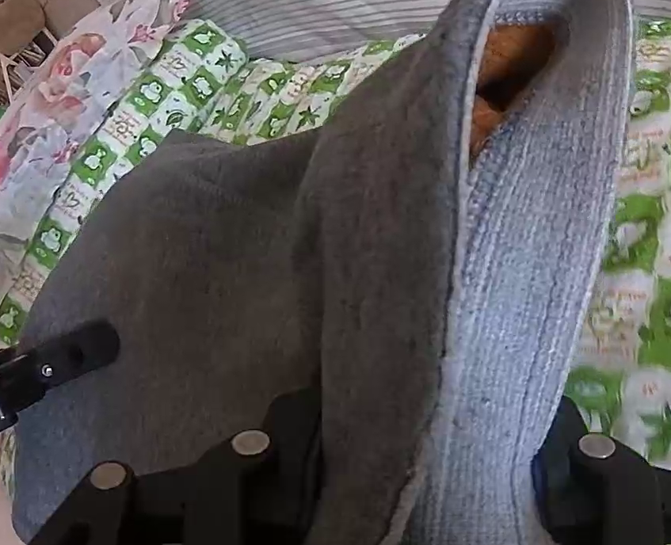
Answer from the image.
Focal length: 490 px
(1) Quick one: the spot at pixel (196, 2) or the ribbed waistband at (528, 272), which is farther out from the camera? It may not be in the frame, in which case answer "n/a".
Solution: the spot at pixel (196, 2)
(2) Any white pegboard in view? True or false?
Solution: false
